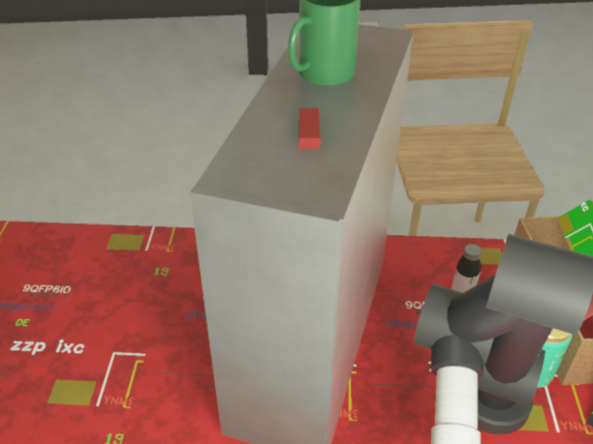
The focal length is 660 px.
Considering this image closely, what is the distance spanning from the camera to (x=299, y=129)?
0.795 meters

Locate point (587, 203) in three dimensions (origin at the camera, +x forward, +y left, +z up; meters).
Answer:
(1.181, -0.515, 0.033)

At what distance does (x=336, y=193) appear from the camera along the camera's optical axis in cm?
72.5

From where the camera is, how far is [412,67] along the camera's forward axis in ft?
7.276

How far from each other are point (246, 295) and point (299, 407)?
0.227 m

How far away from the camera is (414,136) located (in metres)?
2.342

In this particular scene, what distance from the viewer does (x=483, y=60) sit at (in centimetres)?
222.1

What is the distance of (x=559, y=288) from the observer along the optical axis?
731 mm

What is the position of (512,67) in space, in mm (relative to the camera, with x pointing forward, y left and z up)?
(2247, -728, 524)

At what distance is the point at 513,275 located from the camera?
74.6 centimetres

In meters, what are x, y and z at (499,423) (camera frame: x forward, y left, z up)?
(1.046, -0.320, -0.318)

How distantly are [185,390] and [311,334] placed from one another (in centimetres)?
39.5

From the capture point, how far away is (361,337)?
1214 millimetres

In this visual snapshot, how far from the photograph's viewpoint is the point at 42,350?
118.3 cm
